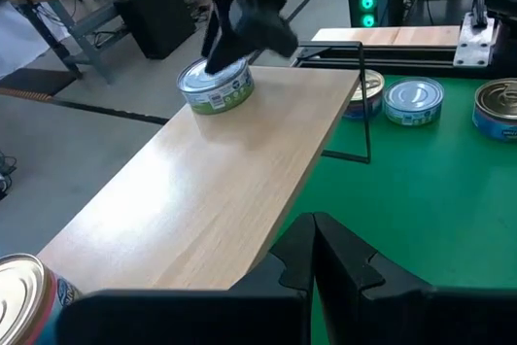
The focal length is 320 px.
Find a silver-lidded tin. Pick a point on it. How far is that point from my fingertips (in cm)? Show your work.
Where the fingertips would meet: at (316, 227), depth ≈ 11.0 cm
Silver-lidded tin: at (415, 95), depth ≈ 46.9 cm
Forward = object depth − fingertip depth = 46.9 − 11.0 = 35.9 cm
Right of the fingertips ≈ 18.2 cm
Down from the fingertips ≈ -13.4 cm
Distance = √(forward² + right² + down²) = √(35.9² + 18.2² + (-13.4)²) = 42.4 cm
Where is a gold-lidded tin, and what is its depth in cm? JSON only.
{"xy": [22, 294], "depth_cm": 19.5}
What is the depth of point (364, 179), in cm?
42.8
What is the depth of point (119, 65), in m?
3.300
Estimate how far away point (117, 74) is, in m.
3.154
